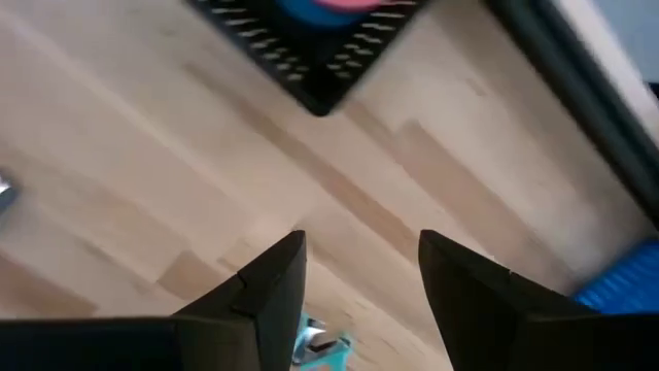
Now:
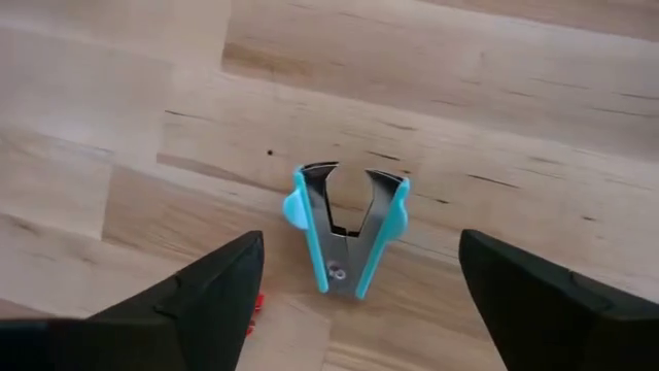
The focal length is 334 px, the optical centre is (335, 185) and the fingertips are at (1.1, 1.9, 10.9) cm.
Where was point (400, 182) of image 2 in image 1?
[347, 347]
